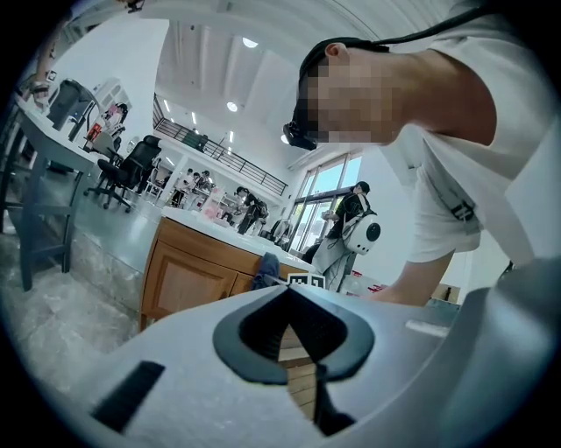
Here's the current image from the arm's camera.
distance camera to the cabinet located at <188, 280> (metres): 0.3
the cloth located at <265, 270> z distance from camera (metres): 0.4
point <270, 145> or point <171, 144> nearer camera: point <171, 144>
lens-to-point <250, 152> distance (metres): 6.3
